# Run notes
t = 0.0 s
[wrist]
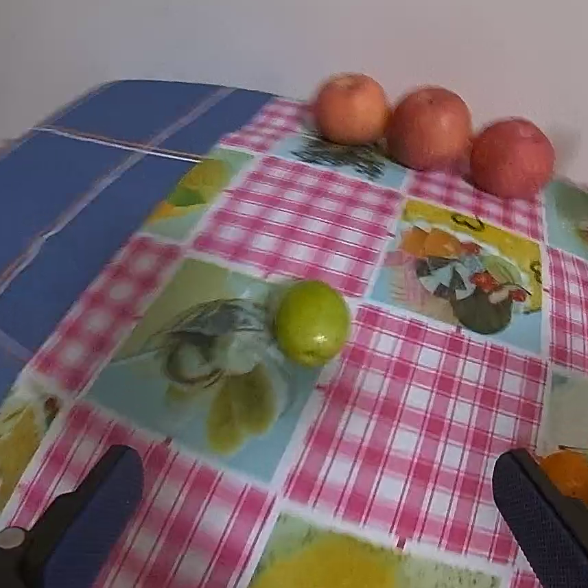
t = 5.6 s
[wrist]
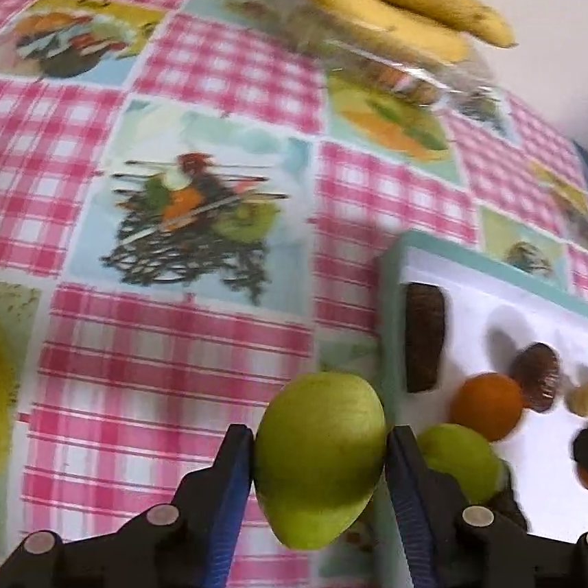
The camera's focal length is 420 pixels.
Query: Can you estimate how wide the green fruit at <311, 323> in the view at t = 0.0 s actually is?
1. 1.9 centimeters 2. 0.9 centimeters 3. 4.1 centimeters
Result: 3
